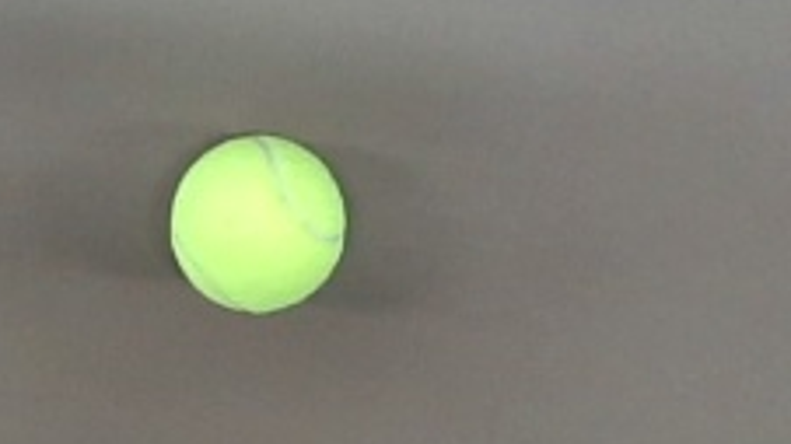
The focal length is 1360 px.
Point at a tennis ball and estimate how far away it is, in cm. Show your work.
Pixel: (253, 201)
Edges: (259, 138), (259, 312)
Span in pixels = 312 − 138 = 174 px
Physical span ≈ 6.5 cm
Depth = focal length × physical span ÷ span in pixels = 1360 × 6.5 ÷ 174 = 50.8 cm
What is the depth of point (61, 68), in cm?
53.4
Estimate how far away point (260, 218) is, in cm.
49.4
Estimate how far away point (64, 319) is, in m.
0.552
